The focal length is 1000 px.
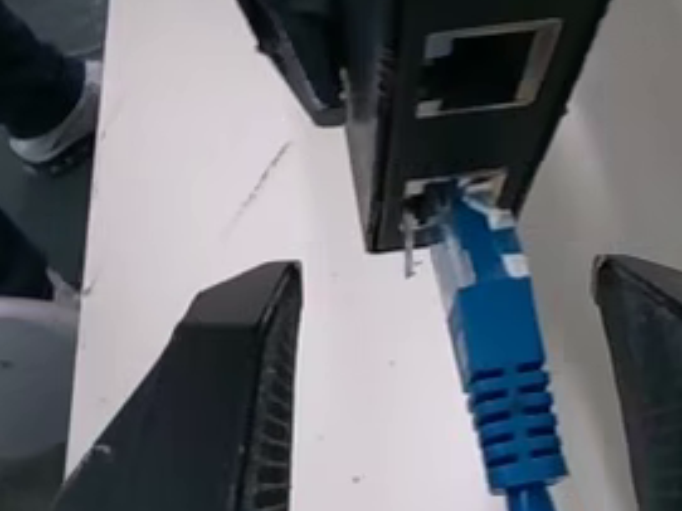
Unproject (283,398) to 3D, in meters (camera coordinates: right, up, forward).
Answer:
(-0.005, -0.012, 0.083)

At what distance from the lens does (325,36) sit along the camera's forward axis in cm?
11.0

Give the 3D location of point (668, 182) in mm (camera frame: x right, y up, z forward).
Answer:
(60, 13, 182)

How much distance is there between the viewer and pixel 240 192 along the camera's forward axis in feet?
0.69

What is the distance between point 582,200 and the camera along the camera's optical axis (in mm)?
186

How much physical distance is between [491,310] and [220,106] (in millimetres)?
132

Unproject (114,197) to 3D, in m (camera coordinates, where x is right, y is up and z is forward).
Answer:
(-0.050, 0.013, 0.220)

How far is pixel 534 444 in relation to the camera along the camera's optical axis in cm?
10.3

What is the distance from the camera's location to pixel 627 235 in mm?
179

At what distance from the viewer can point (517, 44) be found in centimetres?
8.9

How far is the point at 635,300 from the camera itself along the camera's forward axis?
89 mm

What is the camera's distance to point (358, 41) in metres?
0.10

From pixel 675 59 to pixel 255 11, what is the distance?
11.3 centimetres

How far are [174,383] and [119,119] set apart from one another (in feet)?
0.55

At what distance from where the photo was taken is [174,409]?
0.07 m
